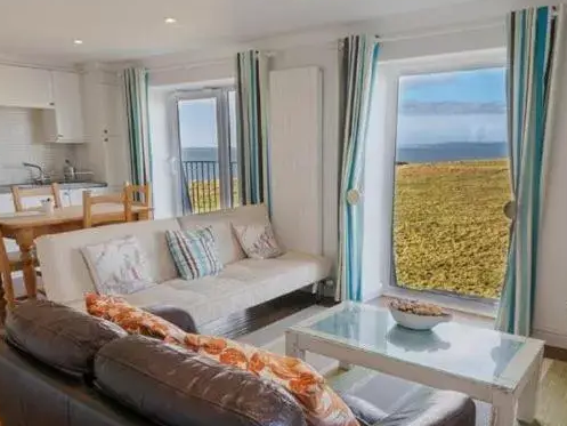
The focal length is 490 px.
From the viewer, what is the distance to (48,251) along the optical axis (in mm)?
3054

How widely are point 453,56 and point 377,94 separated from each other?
0.69 m

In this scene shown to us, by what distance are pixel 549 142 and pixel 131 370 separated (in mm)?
2973

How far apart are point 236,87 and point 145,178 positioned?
5.61 ft

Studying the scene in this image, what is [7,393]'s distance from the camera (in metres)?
1.55

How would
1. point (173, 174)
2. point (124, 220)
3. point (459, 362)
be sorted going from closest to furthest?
point (459, 362)
point (124, 220)
point (173, 174)

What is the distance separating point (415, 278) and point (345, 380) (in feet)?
6.28

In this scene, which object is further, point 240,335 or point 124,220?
point 124,220

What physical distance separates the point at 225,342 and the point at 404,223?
10.4 feet

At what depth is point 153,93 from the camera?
5.66m

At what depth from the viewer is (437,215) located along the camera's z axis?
4.30 m

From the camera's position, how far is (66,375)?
54.3 inches

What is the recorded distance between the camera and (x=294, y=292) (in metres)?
4.55

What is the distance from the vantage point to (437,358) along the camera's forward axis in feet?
7.13

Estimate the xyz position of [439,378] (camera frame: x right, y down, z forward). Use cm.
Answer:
(68, 72, 204)

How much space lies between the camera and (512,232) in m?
3.29

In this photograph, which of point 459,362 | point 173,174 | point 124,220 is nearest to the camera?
point 459,362

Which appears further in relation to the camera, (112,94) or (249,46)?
(112,94)

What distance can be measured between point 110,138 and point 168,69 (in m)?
1.23

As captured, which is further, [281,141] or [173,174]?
[173,174]

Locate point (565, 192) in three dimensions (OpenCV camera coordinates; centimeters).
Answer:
(185, -13, 314)

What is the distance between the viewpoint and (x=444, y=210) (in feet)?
14.0

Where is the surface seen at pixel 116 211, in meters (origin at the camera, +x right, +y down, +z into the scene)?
(-1.44, 0.00, 4.32)
